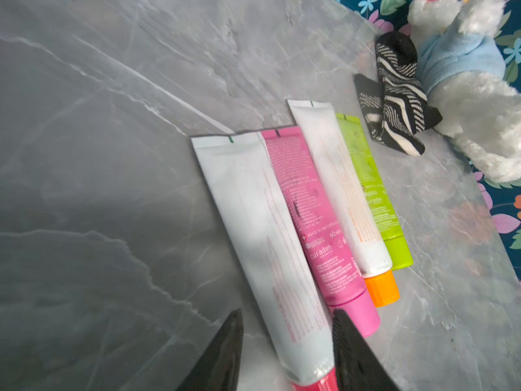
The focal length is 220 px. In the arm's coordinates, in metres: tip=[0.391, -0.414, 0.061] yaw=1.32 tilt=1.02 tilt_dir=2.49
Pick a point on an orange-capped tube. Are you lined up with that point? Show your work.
Orange-capped tube: at (341, 189)
Spot straight below the gripper: (265, 317)
Gap right in the image ≈ 0.057 m
Gap up in the image ≈ 0.082 m
Image right, in the arm's axes = (cos(yaw), sin(yaw)) = (cos(1.32), sin(1.32)) = (0.248, 0.969)
Image up, in the arm's axes = (-sin(yaw), cos(yaw)) = (-0.969, 0.248)
Move = gap right * image right + gap up * image up = 0.057 * (0.248, 0.969) + 0.082 * (-0.969, 0.248) = (-0.065, 0.076) m
New position = tip + move = (0.391, -0.414) + (-0.065, 0.076) = (0.326, -0.338) m
Distance to move = sqrt((-0.065)^2 + 0.076^2) = 0.100 m
Lined up (within 0.02 m)? 0.100 >= 0.02, so no
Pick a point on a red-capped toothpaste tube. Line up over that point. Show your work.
Red-capped toothpaste tube: at (260, 220)
Spot straight below the gripper: (265, 317)
Gap right in the image ≈ -0.008 m
Gap up in the image ≈ 0.048 m
Image right, in the arm's axes = (cos(yaw), sin(yaw)) = (cos(1.32), sin(1.32)) = (0.248, 0.969)
Image up, in the arm's axes = (-sin(yaw), cos(yaw)) = (-0.969, 0.248)
Move = gap right * image right + gap up * image up = -0.008 * (0.248, 0.969) + 0.048 * (-0.969, 0.248) = (-0.048, 0.004) m
New position = tip + move = (0.391, -0.414) + (-0.048, 0.004) = (0.343, -0.410) m
Distance to move = sqrt((-0.048)^2 + 0.004^2) = 0.048 m
Already lined up (within 0.02 m)? 0.048 >= 0.02, so no
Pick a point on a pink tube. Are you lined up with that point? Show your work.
Pink tube: at (304, 209)
Spot straight below the gripper: (265, 317)
Gap right in the image ≈ 0.025 m
Gap up in the image ≈ 0.061 m
Image right, in the arm's axes = (cos(yaw), sin(yaw)) = (cos(1.32), sin(1.32)) = (0.248, 0.969)
Image up, in the arm's axes = (-sin(yaw), cos(yaw)) = (-0.969, 0.248)
Move = gap right * image right + gap up * image up = 0.025 * (0.248, 0.969) + 0.061 * (-0.969, 0.248) = (-0.053, 0.039) m
New position = tip + move = (0.391, -0.414) + (-0.053, 0.039) = (0.338, -0.375) m
Distance to move = sqrt((-0.053)^2 + 0.039^2) = 0.066 m
Lined up (within 0.02 m)? 0.066 >= 0.02, so no
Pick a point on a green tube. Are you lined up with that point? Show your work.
Green tube: at (368, 183)
Spot straight below the gripper: (265, 317)
Gap right in the image ≈ 0.091 m
Gap up in the image ≈ 0.097 m
Image right, in the arm's axes = (cos(yaw), sin(yaw)) = (cos(1.32), sin(1.32)) = (0.248, 0.969)
Image up, in the arm's axes = (-sin(yaw), cos(yaw)) = (-0.969, 0.248)
Move = gap right * image right + gap up * image up = 0.091 * (0.248, 0.969) + 0.097 * (-0.969, 0.248) = (-0.071, 0.112) m
New position = tip + move = (0.391, -0.414) + (-0.071, 0.112) = (0.320, -0.302) m
Distance to move = sqrt((-0.071)^2 + 0.112^2) = 0.133 m
Lined up (within 0.02 m)? 0.133 >= 0.02, so no
